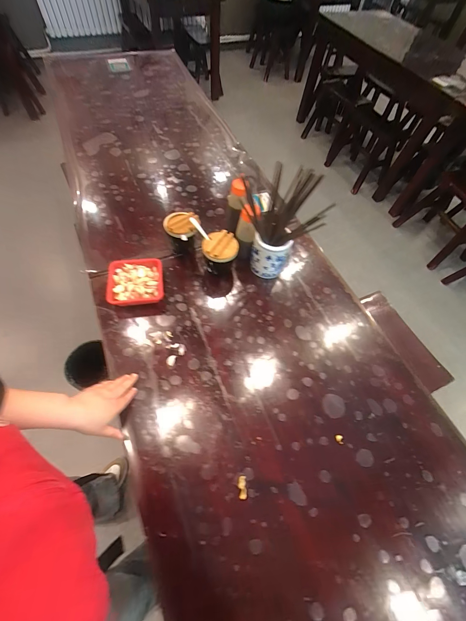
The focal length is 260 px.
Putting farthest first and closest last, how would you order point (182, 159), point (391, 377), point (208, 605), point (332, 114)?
point (332, 114), point (182, 159), point (391, 377), point (208, 605)

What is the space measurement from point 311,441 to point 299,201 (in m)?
0.535

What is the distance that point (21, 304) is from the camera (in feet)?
5.745

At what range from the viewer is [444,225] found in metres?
1.800

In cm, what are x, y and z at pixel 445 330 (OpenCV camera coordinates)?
(136.8, 12.9, 169.2)

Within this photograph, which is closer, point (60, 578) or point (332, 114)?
point (60, 578)

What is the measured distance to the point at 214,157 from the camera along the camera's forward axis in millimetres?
980

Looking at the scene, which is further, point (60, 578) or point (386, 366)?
point (386, 366)

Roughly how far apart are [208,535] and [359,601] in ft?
0.871

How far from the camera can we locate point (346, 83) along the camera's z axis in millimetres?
2124

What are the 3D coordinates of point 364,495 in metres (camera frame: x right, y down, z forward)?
(0.254, 0.356, 0.508)

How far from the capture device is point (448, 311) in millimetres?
1689

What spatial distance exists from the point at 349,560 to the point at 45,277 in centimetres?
208.4

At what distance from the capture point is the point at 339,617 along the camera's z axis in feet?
1.388

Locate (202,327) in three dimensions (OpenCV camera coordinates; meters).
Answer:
(-0.075, 0.043, 0.656)

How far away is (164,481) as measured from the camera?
494mm

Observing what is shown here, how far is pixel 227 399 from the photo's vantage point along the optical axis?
1.890 ft

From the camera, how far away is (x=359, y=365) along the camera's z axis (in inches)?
25.00

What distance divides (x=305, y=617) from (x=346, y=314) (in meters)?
0.588

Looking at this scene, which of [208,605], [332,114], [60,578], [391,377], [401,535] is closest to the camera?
[60,578]

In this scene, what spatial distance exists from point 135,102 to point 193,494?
58.26 inches

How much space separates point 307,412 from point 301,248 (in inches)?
18.57

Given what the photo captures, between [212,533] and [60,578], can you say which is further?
[212,533]
